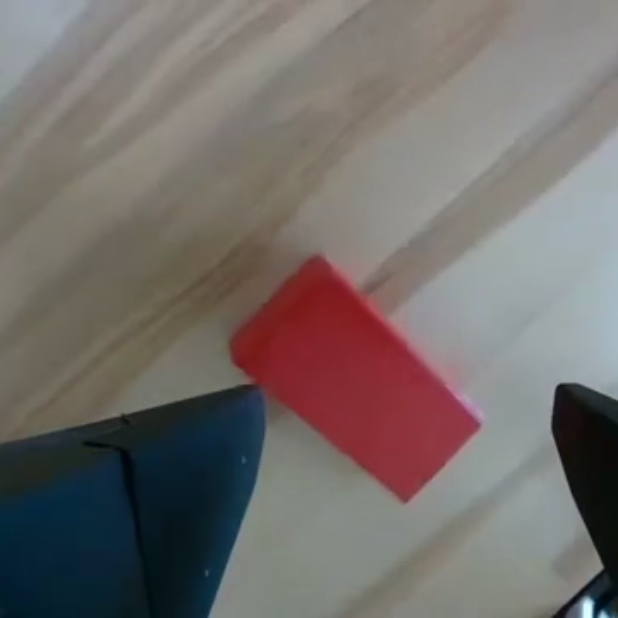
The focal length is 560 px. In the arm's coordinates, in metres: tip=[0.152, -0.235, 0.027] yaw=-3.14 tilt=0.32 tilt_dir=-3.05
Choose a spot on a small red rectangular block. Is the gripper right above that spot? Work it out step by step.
Small red rectangular block: pixel (354, 381)
Where the gripper would land: (365, 359)
Gap right in the picture ≈ -0.003 m
Gap up in the picture ≈ -0.005 m
Picture right, in the arm's axes = (cos(yaw), sin(yaw)) = (cos(-3.14), sin(-3.14)) = (-1.000, -0.002)
Picture up, in the arm's axes = (-sin(yaw), cos(yaw)) = (0.002, -1.000)
Move = gap right × picture right + gap up × picture up = -0.003 × (-1.000, -0.002) + (-0.005) × (0.002, -1.000) = (0.003, 0.005) m
Goal = tip + move = (0.152, -0.235) + (0.003, 0.005) = (0.155, -0.230) m
Length of the move = √(0.003² + 0.005²) = 0.006 m
Lined up (within 0.02 m)? 0.006 < 0.02, so yes
